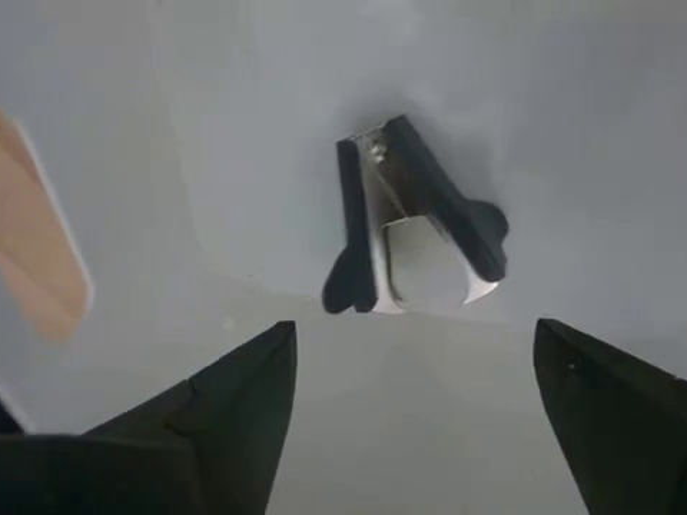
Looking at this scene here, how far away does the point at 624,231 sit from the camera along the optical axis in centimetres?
13.7

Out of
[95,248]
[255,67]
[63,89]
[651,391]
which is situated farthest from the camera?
[95,248]

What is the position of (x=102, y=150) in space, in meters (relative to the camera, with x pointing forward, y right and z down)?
(0.166, -0.083, -0.037)

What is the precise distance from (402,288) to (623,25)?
8.8cm

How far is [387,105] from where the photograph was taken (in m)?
0.13

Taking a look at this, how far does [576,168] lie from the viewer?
12.8 centimetres

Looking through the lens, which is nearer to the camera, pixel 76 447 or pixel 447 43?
pixel 76 447

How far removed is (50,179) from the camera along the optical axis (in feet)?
0.59

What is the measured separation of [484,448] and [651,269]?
131 millimetres

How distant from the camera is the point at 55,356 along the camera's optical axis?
260 millimetres

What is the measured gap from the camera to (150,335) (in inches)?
9.01

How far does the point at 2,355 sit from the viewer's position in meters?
0.27

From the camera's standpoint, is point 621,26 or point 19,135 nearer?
point 621,26

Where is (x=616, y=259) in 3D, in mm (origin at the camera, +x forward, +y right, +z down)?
(143, 88, 1)

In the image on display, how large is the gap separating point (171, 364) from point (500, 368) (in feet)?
0.53

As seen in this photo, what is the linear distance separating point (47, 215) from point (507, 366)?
0.645 feet

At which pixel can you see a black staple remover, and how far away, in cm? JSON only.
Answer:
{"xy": [445, 198], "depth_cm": 12.4}

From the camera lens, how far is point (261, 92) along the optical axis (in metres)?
0.14
